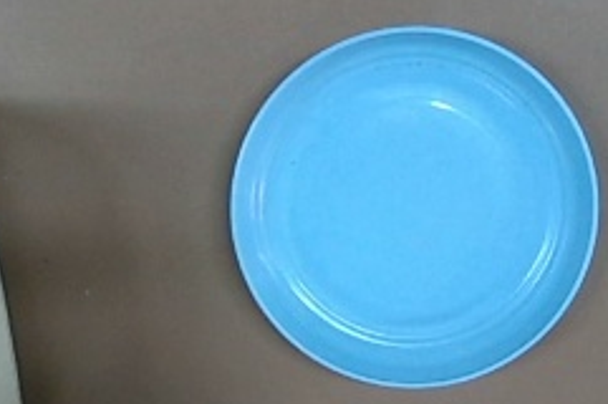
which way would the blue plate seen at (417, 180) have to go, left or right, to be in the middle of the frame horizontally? left
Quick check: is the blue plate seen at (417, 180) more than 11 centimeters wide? yes
